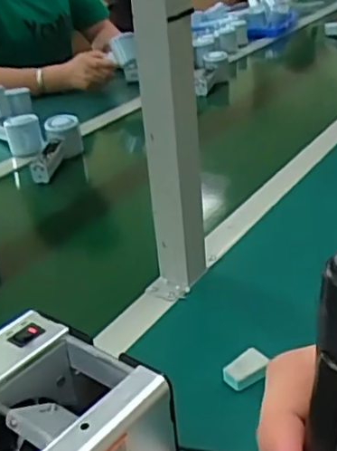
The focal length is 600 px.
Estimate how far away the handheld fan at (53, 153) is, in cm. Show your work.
Opposite edges: (69, 114), (45, 184)
Actual span ≈ 12.2 cm
Apparent span = sqrt((69 - 45)^2 + (184 - 114)^2) = 74 px
Distance = focal length * actual span / apparent span = 600 * 12.2 / 74 = 98.9 cm
